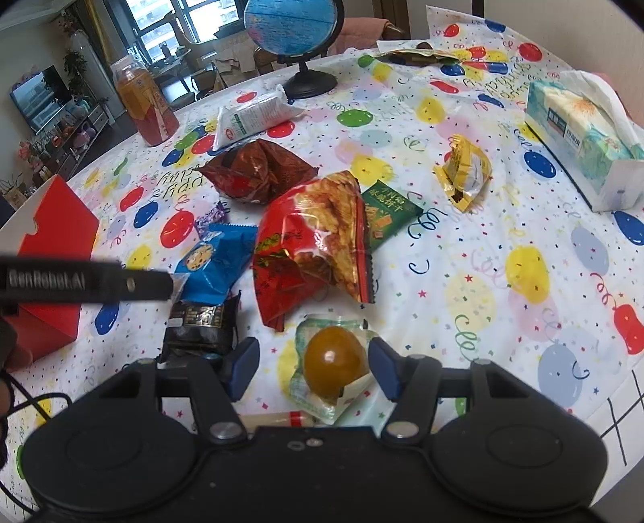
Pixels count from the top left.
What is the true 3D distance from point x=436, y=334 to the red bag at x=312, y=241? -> They're about 0.102 m apart.
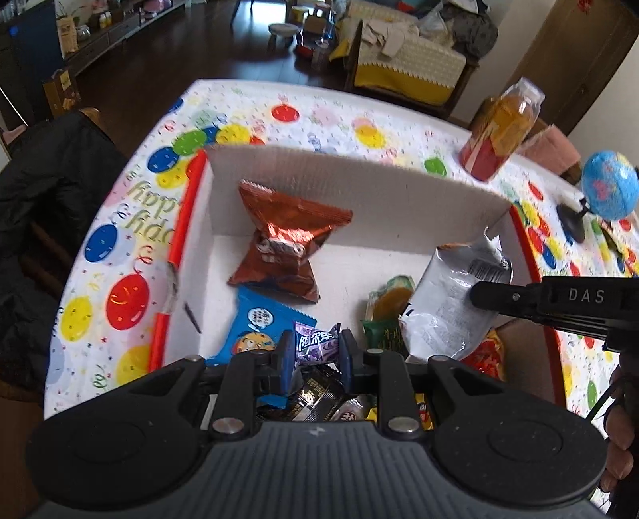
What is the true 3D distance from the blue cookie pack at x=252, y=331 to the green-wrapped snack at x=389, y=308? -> They're about 0.120 m apart.
